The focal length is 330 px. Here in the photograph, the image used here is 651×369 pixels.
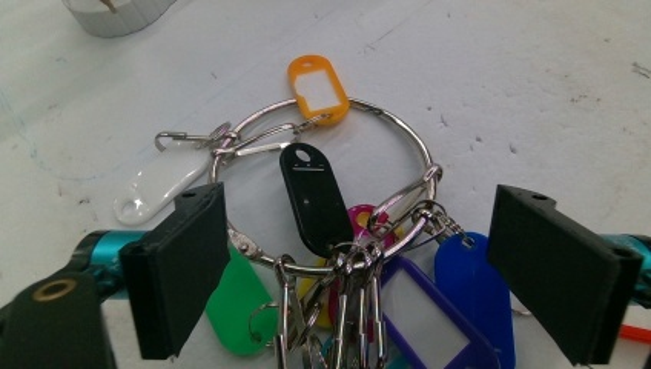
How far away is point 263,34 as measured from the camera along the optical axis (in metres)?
0.183

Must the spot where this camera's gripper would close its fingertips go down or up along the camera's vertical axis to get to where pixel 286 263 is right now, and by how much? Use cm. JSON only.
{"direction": "down", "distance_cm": 1.9}

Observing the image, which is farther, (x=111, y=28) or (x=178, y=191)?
(x=111, y=28)

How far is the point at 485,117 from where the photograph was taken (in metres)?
0.147

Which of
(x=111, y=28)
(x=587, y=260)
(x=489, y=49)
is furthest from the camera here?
(x=111, y=28)

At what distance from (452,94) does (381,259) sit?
9.0 centimetres

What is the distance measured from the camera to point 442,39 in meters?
0.169

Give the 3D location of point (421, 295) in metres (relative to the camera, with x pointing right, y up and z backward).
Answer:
(0.029, -0.034, -0.102)

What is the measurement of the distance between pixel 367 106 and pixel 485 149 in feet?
0.177

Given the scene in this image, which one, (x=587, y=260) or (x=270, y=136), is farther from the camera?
(x=270, y=136)

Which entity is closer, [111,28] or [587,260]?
[587,260]

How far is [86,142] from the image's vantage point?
0.164 m

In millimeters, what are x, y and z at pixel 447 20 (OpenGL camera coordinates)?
(64, 86, -174)

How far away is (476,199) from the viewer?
13.1 centimetres

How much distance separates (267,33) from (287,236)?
0.385 ft

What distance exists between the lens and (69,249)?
0.140 m

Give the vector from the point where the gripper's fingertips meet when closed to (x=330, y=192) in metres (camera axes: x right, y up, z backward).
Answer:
(-0.008, 0.004, -0.011)

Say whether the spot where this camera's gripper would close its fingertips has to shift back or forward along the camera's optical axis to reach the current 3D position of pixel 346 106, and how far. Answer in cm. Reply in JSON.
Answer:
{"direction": "forward", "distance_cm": 3.4}

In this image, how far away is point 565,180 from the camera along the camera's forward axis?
0.131 metres

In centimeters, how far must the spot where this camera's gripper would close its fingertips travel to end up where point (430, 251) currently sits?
3.5

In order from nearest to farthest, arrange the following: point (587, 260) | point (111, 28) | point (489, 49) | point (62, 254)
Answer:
point (587, 260) → point (62, 254) → point (489, 49) → point (111, 28)

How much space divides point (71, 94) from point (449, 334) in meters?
0.213

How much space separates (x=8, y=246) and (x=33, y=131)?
0.203 ft

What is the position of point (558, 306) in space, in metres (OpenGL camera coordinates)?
(0.048, -0.025, -0.068)

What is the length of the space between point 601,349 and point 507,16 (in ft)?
0.548

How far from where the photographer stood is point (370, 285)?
10.6 cm

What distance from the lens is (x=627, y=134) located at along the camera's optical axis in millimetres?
136
